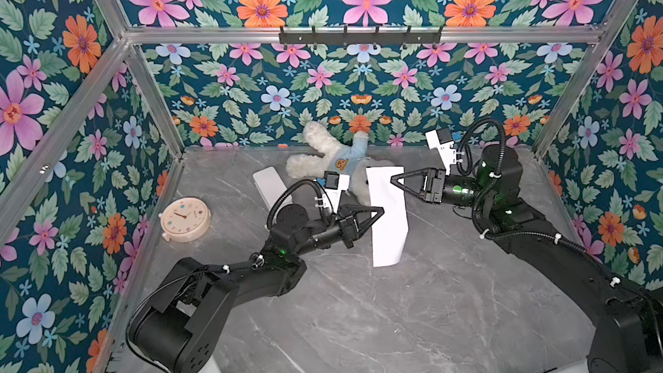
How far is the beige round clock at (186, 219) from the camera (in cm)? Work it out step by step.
Actual size ≈ 14.3 cm
Edge pixels: (159, 219), (212, 219)
Apparent size = 212 - 159 = 53 px
Focal length ≈ 380 px
Distance from the camera = focal length · actual size / apparent size = 380 · 14.3 / 53 = 102.5 cm
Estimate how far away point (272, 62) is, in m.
1.025
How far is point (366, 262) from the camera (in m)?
0.977
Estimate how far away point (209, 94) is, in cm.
110.4
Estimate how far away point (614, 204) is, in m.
0.949
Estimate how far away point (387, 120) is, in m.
1.182
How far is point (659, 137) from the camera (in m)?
0.813
